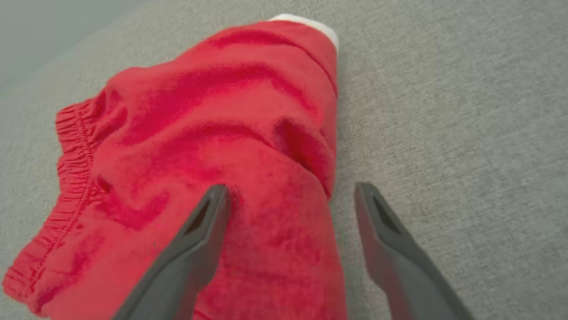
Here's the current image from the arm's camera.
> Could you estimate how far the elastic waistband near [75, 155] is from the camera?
Roughly 0.170 meters.
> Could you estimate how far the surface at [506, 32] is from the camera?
Roughly 0.154 meters.
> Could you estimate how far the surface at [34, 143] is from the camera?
Roughly 0.268 meters.
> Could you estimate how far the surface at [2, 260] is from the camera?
Roughly 0.214 meters.
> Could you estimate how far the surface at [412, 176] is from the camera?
Roughly 0.139 meters.
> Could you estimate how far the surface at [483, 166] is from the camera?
Roughly 0.131 meters.
